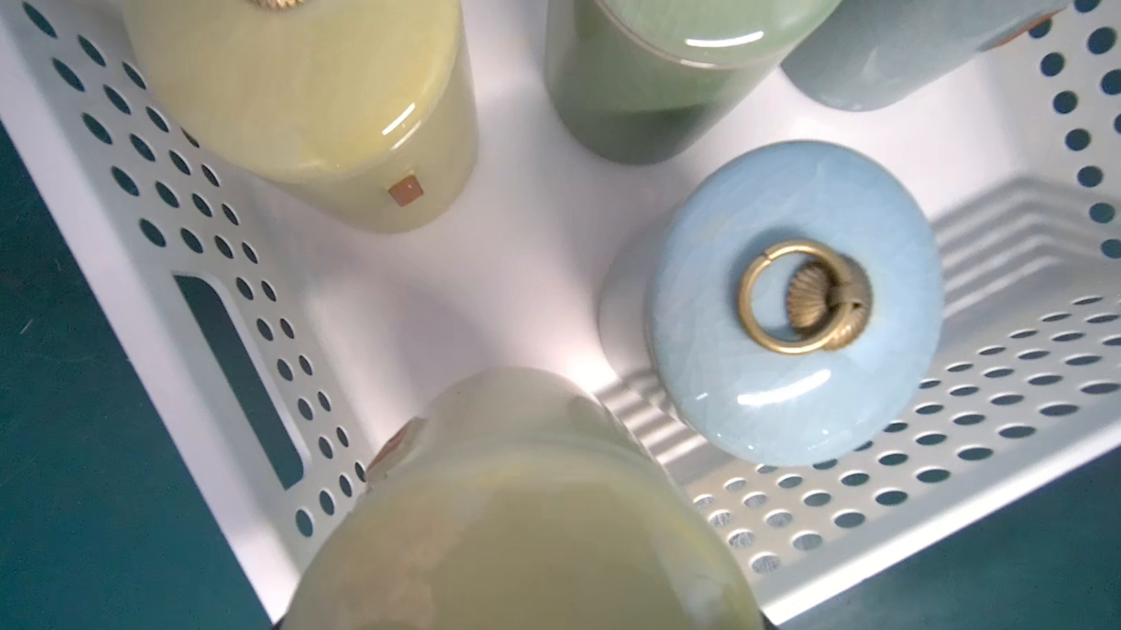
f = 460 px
With the white basket at column 466, row 294 as the reference, the pale blue tea canister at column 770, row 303 lies to the right in the picture.
Pushing the pale blue tea canister to the white basket at column 466, row 294 moves it, in depth from the camera, farther
